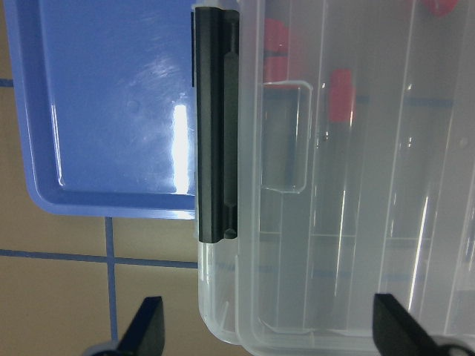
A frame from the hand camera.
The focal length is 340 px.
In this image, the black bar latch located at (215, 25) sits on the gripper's left.
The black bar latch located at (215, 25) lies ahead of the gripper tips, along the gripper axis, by 9.5cm.
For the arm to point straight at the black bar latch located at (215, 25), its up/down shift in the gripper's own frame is 15.4cm up.
